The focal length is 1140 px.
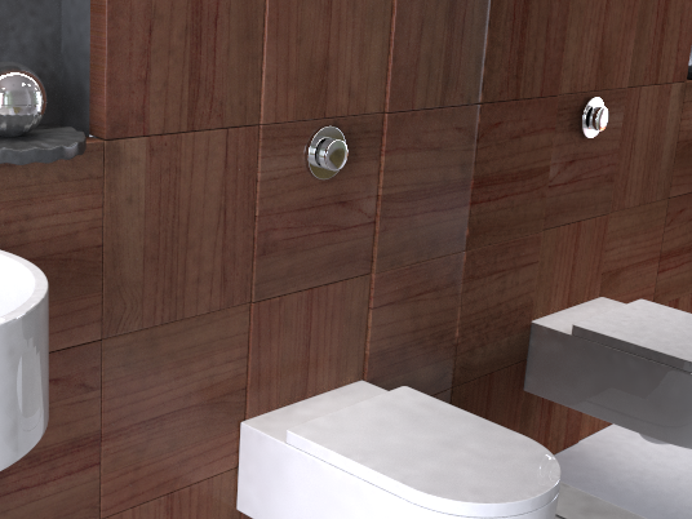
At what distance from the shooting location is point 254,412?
2.10 meters

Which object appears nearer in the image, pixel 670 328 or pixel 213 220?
pixel 213 220

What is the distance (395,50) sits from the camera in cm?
213

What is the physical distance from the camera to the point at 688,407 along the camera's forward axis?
2153mm

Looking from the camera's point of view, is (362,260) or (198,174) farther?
(362,260)

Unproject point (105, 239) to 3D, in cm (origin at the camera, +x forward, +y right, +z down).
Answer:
(176, -37, -3)

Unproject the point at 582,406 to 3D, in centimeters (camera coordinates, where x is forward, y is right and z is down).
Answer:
(232, 48, 30)

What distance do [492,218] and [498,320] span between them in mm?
218

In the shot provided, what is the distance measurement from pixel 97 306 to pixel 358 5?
2.34 feet

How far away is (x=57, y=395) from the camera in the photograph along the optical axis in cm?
176

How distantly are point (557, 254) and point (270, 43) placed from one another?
762 mm

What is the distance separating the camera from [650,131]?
83.3 inches

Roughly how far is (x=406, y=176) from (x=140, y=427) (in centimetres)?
72

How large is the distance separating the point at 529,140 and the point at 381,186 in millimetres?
334

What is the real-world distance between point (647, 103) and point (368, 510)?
90 centimetres

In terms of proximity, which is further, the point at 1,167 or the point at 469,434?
the point at 469,434

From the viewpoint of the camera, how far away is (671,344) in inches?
84.9

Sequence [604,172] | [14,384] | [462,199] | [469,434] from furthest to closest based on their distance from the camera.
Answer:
1. [462,199]
2. [604,172]
3. [469,434]
4. [14,384]

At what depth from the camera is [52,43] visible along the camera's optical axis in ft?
5.71

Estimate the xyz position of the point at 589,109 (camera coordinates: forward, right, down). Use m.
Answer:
(2.20, 0.47, -0.29)

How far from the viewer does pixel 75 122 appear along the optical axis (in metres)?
1.76

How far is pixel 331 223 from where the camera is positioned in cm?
213

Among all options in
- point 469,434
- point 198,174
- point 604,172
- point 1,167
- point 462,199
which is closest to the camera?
point 1,167
